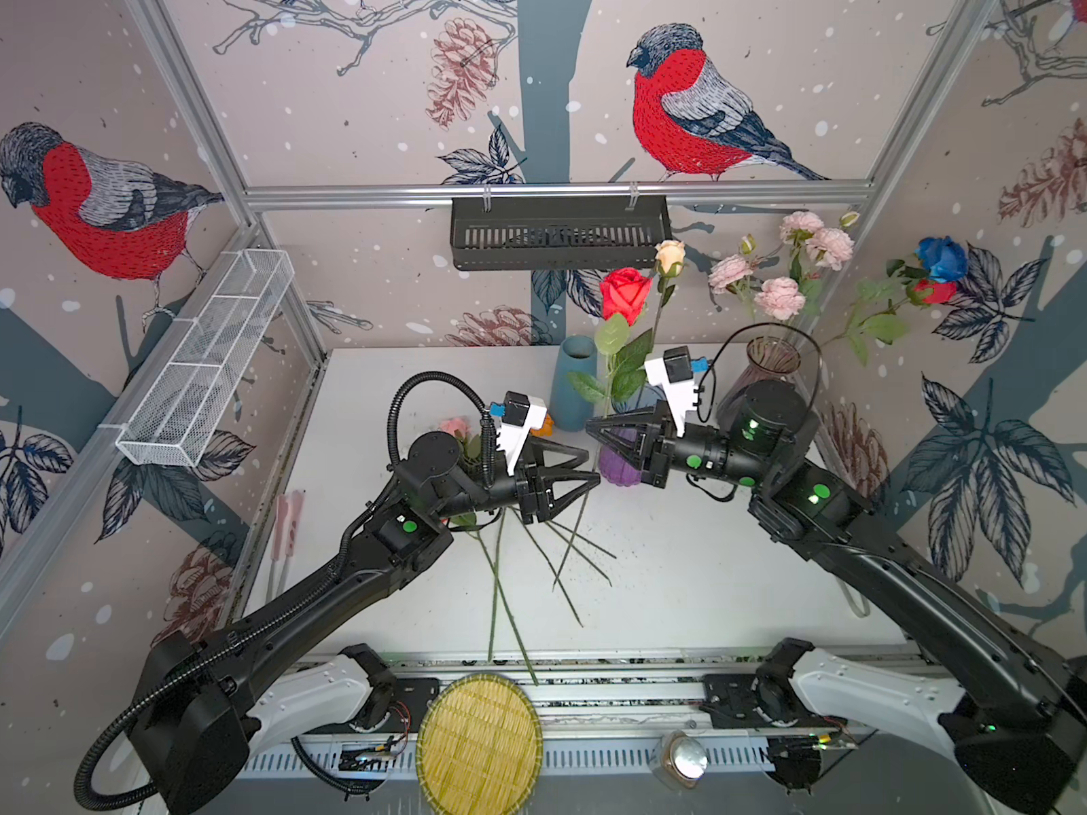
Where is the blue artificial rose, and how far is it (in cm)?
(943, 259), 72.9 cm
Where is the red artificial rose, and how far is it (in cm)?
(874, 316), 81.4 cm
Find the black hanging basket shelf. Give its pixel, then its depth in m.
(538, 230), 1.103 m
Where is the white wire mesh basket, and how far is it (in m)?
(170, 432), 0.702 m
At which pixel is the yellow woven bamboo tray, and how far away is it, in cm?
(479, 745), 70.4 cm
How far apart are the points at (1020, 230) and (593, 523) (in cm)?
76.7
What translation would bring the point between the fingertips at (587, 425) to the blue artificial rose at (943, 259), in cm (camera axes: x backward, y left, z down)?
-13.2, -54.1, -23.6
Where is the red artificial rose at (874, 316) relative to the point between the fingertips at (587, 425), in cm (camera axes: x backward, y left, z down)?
-21.7, -49.8, -16.6
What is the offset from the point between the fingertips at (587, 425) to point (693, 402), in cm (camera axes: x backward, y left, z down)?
4.9, -11.1, -2.9
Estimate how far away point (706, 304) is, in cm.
121.2
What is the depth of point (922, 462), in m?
0.844
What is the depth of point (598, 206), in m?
0.957
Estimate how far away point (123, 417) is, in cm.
65.6
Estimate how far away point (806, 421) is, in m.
0.464
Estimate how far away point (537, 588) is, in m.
0.869
